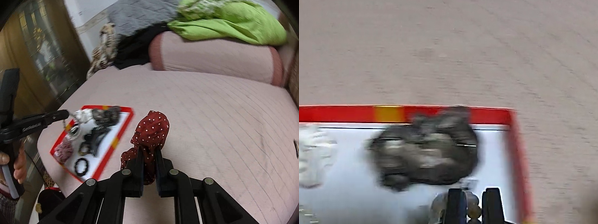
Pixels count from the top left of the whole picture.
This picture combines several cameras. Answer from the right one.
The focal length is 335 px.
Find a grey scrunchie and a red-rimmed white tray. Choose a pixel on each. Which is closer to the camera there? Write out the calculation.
Grey scrunchie: at (426, 148), depth ≈ 24.2 cm
Red-rimmed white tray: at (521, 162), depth ≈ 29.3 cm
Compare the depths: 24.2 < 29.3
Answer: grey scrunchie
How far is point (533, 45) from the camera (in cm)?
43.6
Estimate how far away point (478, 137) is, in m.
0.297
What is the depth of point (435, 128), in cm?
29.1
